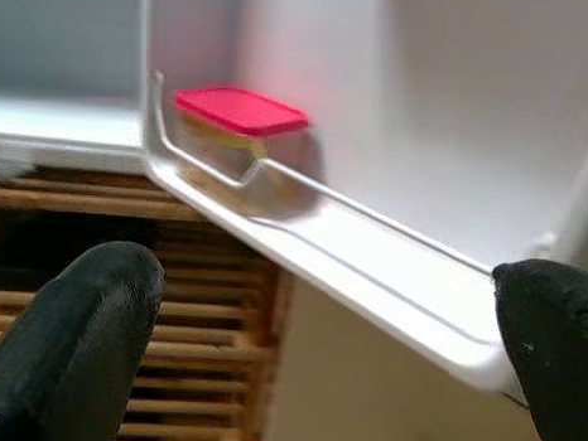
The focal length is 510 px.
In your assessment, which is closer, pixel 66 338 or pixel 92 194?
pixel 66 338

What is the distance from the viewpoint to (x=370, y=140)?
325mm

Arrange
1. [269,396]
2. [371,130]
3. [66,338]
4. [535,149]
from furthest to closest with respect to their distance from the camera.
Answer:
[269,396]
[371,130]
[535,149]
[66,338]

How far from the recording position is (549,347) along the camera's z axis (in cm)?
8.2

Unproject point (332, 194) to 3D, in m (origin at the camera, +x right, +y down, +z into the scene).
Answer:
(0.026, -0.017, 0.348)

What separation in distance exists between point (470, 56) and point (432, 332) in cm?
14.5

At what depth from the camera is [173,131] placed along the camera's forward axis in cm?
37.6

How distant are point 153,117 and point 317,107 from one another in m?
0.126

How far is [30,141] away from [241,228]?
0.929 ft

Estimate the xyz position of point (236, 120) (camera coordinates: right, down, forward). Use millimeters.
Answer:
(-37, -65, 332)

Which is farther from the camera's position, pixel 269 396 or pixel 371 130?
pixel 269 396

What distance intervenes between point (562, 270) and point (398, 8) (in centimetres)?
24.1

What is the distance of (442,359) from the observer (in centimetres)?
25.5

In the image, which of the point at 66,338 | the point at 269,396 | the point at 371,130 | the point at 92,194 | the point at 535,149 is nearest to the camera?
the point at 66,338

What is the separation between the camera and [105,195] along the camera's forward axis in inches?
19.65

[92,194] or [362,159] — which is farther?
[92,194]

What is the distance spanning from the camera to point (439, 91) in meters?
0.286

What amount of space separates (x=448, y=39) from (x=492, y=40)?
2.5 cm

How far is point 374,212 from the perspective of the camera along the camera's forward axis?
0.330m

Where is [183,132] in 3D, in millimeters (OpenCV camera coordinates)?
(-80, -63, 369)

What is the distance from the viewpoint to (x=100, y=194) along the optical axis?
0.499 meters

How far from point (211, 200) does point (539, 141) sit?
0.204 meters

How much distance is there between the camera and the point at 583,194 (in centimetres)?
20.4
